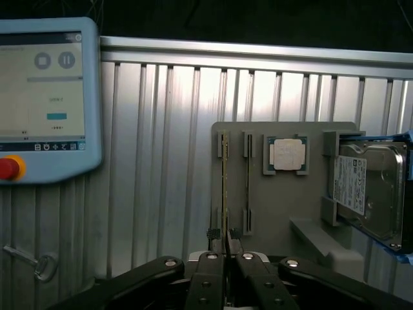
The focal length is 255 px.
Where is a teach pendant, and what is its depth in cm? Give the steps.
Position in the image: (44, 97)
Edges: (51, 18), (51, 182)
Apparent size = 182 − 18 = 164 px
True size ≈ 22.6 cm
Distance from the camera = focal length × true size ÷ apparent size = 255 × 22.6 ÷ 164 = 35.1 cm
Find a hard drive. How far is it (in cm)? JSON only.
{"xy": [368, 187], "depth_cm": 26.6}
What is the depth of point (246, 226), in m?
0.363
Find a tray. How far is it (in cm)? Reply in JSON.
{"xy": [284, 214], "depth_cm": 37.4}
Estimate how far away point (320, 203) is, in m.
0.371
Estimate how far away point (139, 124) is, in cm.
38.4
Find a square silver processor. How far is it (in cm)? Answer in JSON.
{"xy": [288, 155], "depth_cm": 35.7}
